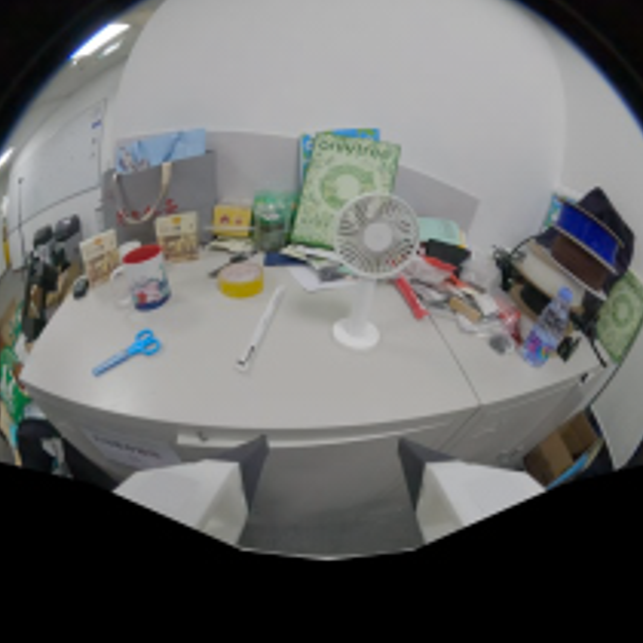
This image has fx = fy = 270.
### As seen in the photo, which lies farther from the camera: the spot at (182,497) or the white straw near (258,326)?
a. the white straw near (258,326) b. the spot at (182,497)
a.

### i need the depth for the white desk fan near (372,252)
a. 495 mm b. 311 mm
b.

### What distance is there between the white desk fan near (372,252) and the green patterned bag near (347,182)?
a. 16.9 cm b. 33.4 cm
b.

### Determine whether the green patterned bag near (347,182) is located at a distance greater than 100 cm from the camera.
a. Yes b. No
b.

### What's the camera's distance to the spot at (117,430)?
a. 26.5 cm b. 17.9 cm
a.

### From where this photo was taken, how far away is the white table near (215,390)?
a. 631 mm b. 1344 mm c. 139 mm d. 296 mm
d.

